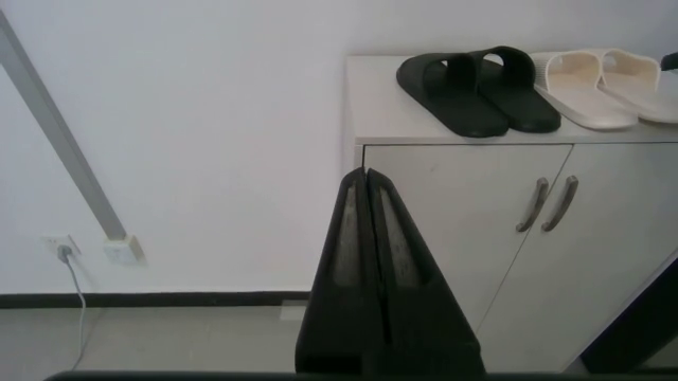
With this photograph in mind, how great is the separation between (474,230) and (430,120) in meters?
0.190

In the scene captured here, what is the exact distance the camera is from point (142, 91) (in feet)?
2.246

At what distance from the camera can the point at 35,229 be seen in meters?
0.907

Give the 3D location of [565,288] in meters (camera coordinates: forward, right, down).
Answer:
(0.636, 0.428, 0.173)

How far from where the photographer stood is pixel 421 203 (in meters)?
0.480

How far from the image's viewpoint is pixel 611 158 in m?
0.449

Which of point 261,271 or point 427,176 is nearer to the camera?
point 427,176

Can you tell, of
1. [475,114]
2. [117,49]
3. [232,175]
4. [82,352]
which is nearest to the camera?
[475,114]

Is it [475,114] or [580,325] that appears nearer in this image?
[475,114]

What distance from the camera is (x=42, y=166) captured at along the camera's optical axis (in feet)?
2.580

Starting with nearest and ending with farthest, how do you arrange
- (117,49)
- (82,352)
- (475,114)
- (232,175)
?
(475,114), (117,49), (232,175), (82,352)

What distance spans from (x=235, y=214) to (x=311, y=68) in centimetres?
42.8

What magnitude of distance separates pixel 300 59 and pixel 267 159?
0.780 ft

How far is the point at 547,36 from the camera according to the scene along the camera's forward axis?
0.659m

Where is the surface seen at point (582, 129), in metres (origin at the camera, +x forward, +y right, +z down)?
(0.440, 0.318, -0.085)

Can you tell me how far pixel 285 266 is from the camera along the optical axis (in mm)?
1031

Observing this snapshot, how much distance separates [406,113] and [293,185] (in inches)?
17.10

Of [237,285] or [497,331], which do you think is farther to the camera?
[237,285]

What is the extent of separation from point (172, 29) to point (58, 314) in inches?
40.30

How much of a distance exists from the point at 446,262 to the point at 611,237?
0.874ft

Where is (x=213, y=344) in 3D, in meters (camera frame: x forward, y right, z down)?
(1.047, -0.371, 0.453)

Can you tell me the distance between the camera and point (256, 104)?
2.324 feet

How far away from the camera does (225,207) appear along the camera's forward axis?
2.885 feet
